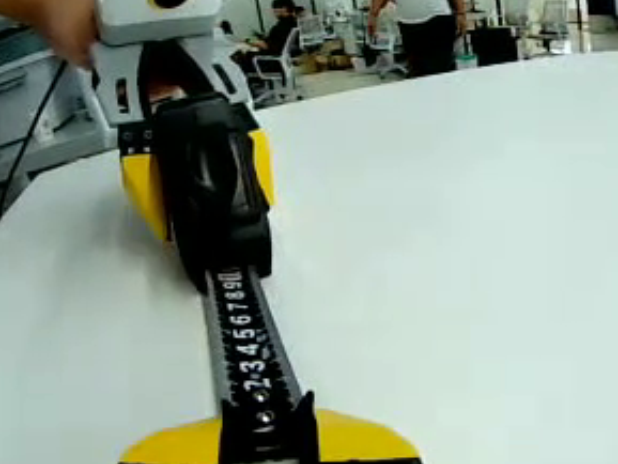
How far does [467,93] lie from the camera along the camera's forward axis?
1.768 feet

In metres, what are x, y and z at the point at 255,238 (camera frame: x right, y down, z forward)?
(-0.024, 0.003, 0.205)

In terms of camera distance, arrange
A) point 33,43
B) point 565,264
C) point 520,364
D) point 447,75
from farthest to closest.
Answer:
point 33,43
point 447,75
point 565,264
point 520,364

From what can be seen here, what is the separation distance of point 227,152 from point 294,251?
0.208ft

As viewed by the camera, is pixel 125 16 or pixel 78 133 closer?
pixel 125 16

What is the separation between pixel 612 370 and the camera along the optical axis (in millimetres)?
122

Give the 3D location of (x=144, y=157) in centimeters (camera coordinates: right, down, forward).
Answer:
(-9.2, -4.2, 23.9)

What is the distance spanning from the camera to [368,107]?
1.734 feet

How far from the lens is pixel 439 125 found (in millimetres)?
414

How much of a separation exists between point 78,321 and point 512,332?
0.638 ft

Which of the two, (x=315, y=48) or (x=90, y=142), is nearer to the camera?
(x=90, y=142)

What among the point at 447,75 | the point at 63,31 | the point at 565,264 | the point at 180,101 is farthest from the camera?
the point at 447,75

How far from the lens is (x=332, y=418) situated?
10.6 centimetres

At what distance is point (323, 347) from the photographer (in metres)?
0.165

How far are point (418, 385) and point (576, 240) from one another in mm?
120

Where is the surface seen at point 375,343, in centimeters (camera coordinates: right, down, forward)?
(2.5, 4.1, 16.3)

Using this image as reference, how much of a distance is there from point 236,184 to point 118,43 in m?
0.132

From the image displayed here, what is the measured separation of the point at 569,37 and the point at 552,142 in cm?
583.3

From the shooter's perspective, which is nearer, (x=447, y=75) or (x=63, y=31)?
(x=63, y=31)

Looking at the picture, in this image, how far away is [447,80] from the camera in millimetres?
631

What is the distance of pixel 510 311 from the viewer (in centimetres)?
16.3

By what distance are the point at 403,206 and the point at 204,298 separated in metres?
0.129

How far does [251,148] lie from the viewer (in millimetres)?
233
